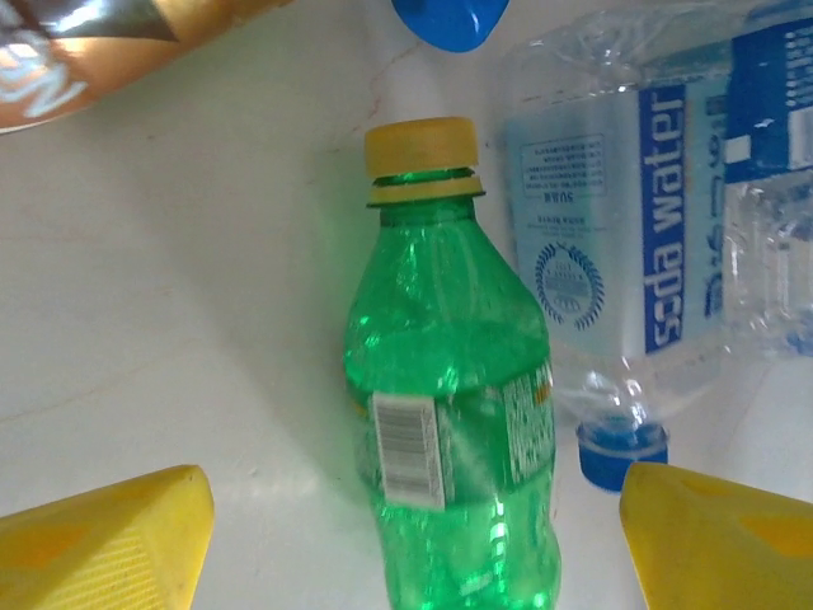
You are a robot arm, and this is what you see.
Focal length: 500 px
Operator: From the camera's view, does putting your hand on the right side of the yellow cap at (427, 145) and pushing move the yellow cap at (427, 145) toward the blue-capped bottle at (614, 111)?
Robot: No.
Operator: Which is nearer the right edge of the frame, the blue-capped bottle at (614, 111) or the yellow cap at (427, 145)?
Robot: The blue-capped bottle.
